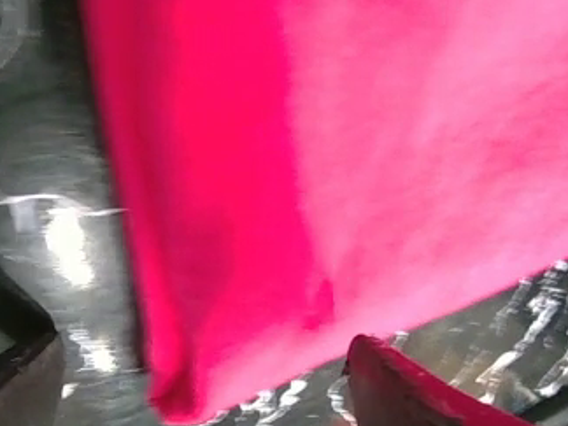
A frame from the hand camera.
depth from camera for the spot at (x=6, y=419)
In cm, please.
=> 10.5cm.
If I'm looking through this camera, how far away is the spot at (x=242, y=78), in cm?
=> 10.5cm.
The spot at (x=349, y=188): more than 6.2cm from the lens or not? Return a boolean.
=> True
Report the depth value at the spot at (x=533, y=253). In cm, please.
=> 19.3cm.
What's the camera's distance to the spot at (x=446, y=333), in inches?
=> 10.2in.
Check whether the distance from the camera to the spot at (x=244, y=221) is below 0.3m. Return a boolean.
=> True
